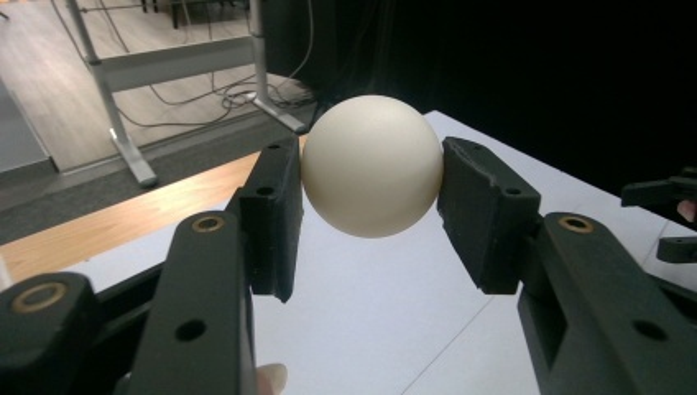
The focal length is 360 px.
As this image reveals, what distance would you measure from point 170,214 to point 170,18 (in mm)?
3825

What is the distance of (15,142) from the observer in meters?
1.307

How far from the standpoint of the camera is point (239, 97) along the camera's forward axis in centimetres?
221.1

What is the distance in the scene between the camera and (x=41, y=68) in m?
2.347

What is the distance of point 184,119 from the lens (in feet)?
6.449

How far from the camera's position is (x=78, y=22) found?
1357 millimetres

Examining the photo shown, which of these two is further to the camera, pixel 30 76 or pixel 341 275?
pixel 30 76

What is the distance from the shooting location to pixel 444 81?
1.477 meters

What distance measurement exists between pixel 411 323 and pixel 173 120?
6.453 ft

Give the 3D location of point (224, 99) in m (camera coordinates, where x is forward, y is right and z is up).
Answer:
(2.189, -0.762, 0.604)

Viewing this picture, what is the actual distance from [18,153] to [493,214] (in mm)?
1804

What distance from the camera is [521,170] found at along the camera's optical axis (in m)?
0.562

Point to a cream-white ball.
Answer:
[373, 165]

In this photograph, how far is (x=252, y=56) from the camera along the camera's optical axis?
1970mm

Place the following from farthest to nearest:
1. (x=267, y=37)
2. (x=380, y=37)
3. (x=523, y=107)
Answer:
(x=267, y=37), (x=380, y=37), (x=523, y=107)

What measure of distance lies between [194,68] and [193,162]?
0.510m

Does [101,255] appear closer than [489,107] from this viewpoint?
Yes

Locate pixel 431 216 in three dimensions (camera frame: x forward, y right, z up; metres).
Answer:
(0.457, 0.107, -0.024)
